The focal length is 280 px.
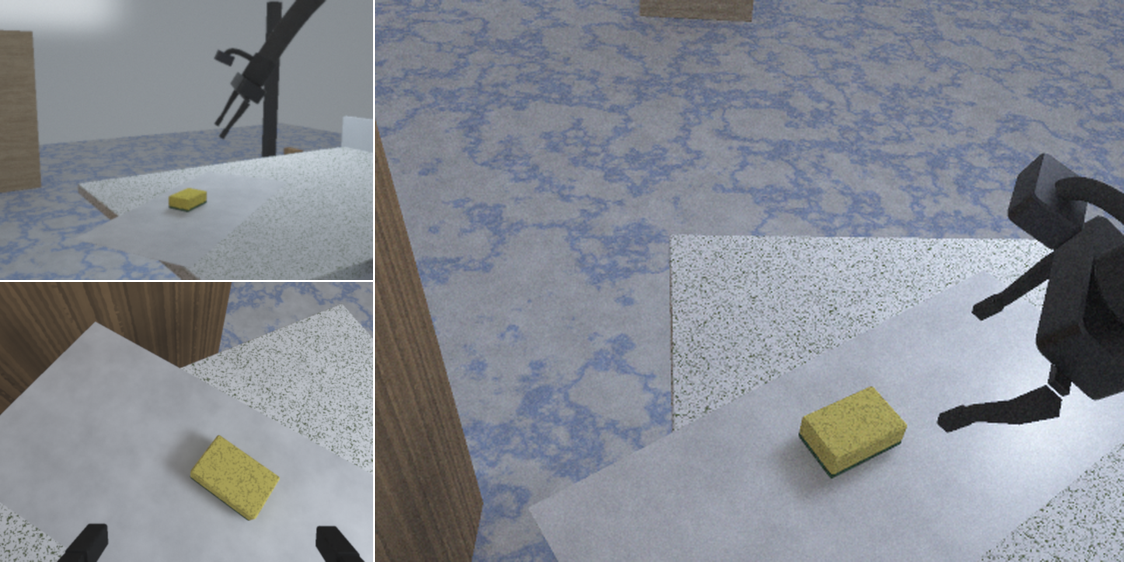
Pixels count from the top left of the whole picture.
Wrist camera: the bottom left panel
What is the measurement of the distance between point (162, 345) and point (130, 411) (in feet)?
1.85

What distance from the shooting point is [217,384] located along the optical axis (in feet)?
1.32

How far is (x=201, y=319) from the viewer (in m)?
0.88

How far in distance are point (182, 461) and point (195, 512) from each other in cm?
6.4

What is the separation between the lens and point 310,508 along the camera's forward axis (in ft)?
1.10

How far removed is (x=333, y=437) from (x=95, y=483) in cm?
31.7

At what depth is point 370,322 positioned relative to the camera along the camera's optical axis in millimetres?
1302

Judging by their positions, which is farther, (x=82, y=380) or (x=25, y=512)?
(x=82, y=380)

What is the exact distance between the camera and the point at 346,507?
0.34 meters

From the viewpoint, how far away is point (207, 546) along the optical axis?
31.8cm

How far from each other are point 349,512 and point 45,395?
1.386 ft

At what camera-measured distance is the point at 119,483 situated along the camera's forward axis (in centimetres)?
34.6

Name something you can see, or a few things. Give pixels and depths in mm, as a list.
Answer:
- sponge (235,478): 317 mm

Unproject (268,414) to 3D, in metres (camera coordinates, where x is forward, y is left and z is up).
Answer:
(0.384, -0.115, 0.010)

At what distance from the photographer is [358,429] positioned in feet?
1.24

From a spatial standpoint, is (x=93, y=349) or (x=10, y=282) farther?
(x=10, y=282)

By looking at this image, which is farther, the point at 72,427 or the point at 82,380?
the point at 82,380

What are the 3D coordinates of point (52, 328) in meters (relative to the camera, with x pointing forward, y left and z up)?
(0.670, 0.307, 0.214)
